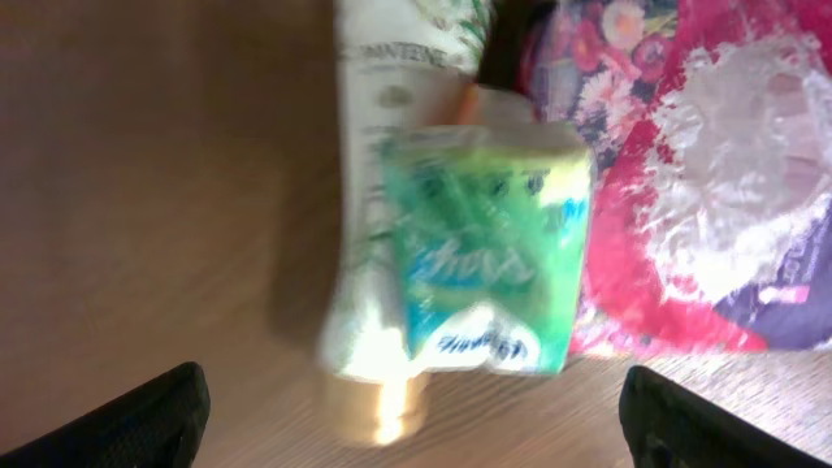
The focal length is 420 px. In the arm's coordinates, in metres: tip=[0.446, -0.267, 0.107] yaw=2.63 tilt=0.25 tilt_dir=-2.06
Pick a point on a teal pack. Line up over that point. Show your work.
Teal pack: at (489, 186)
Where the gripper would land: (412, 332)
Gap right in the image ≈ 0.020 m
Gap up in the image ≈ 0.042 m
Image right, in the arm's axes = (cos(yaw), sin(yaw)) = (cos(2.63), sin(2.63)) = (-0.872, 0.490)
Image up, in the arm's axes = (-sin(yaw), cos(yaw)) = (-0.490, -0.872)
Move = gap right * image right + gap up * image up = 0.020 * (-0.872, 0.490) + 0.042 * (-0.490, -0.872) = (-0.038, -0.027) m
New position = tip + move = (0.446, -0.267) + (-0.038, -0.027) = (0.408, -0.294) m
Length of the move = sqrt((-0.038)^2 + (-0.027)^2) = 0.047 m
Lined up already (within 0.02 m)? 0.047 >= 0.02, so no
